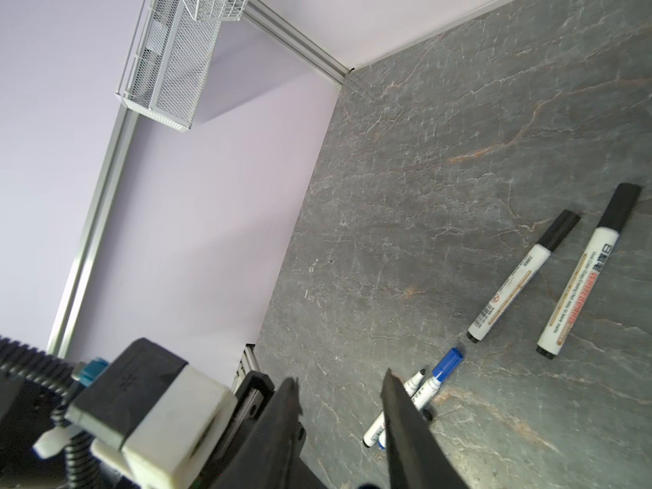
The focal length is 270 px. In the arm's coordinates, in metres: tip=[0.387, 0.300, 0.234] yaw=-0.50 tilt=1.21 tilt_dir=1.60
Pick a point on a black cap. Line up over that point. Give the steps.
Black cap: at (617, 212)
Spot straight below the gripper: (565, 386)
Gap right in the image ≈ 0.070 m
Gap up in the image ≈ 0.107 m
Image right, in the arm's axes = (cos(yaw), sin(yaw)) = (cos(-0.50), sin(-0.50)) = (0.878, -0.479)
Image up, in the arm's axes = (-sin(yaw), cos(yaw)) = (0.479, 0.878)
Move = gap right × image right + gap up × image up = 0.070 × (0.878, -0.479) + 0.107 × (0.479, 0.878) = (0.113, 0.060) m
Target = tip + move = (0.387, 0.300) + (0.113, 0.060) = (0.500, 0.360) m
Length of the move = √(0.113² + 0.060²) = 0.128 m
Lined up before the move (within 0.02 m)? 0.128 ≥ 0.02, so no
